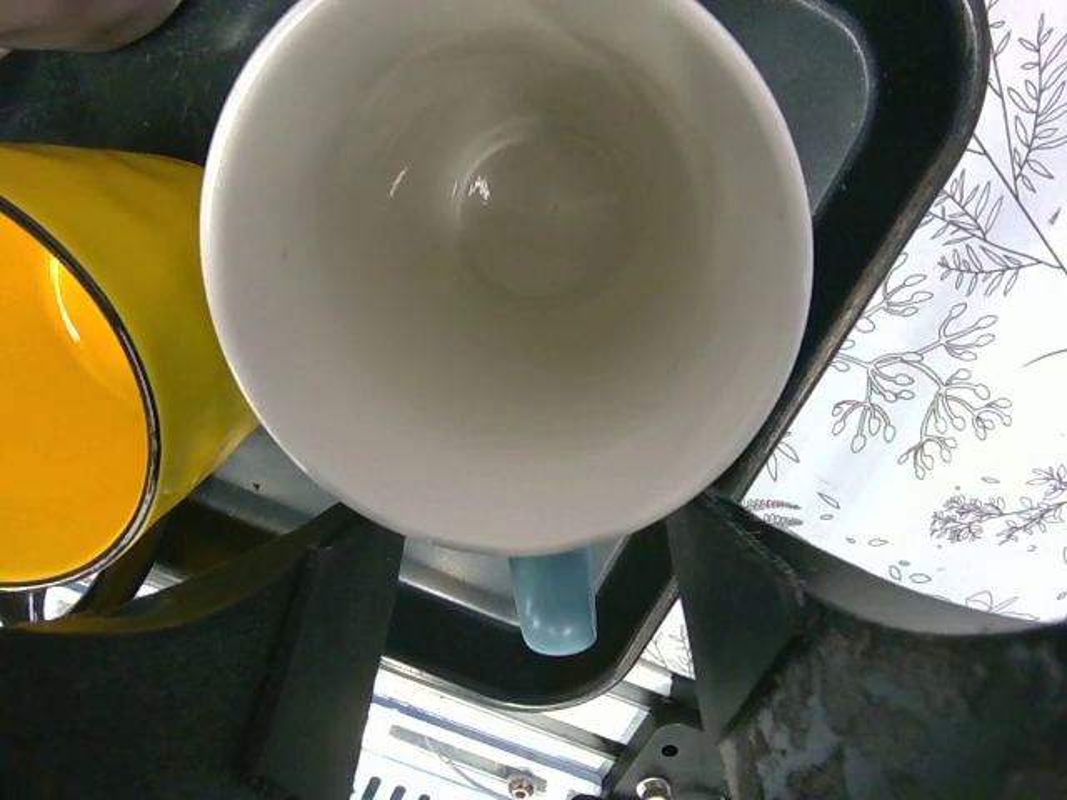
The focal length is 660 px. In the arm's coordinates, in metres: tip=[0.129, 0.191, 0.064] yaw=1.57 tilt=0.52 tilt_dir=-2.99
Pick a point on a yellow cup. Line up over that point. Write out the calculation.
Yellow cup: at (124, 407)
Spot straight below the gripper: (554, 402)
Gap right in the image ≈ -0.132 m
Gap up in the image ≈ 0.000 m
Image right, in the arm's axes = (cos(yaw), sin(yaw)) = (cos(1.57), sin(1.57)) = (0.001, 1.000)
Image up, in the arm's axes = (-sin(yaw), cos(yaw)) = (-1.000, 0.001)
Move = gap right × image right + gap up × image up = -0.132 × (0.001, 1.000) + 0.000 × (-1.000, 0.001) = (0.000, -0.132) m
New position = tip + move = (0.129, 0.191) + (0.000, -0.132) = (0.129, 0.059) m
Distance to move = √(0.000² + (-0.132)²) = 0.132 m
Lined up to begin with (within 0.02 m)? 0.132 ≥ 0.02, so no
